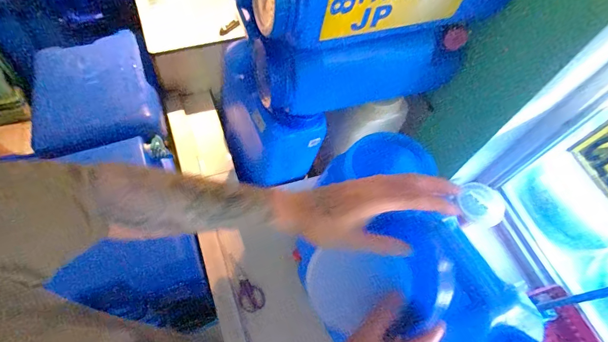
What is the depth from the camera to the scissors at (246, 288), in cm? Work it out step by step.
Edges: (230, 262), (265, 304)
True span parallel to the image plane ≈ 12.6 cm
Span in pixels = √((265 − 230)² + (304 − 262)²) = 55 px
Focal length ≈ 340 px
Depth = focal length × true span / span in pixels = 340 × 12.6 / 55 = 77.9 cm
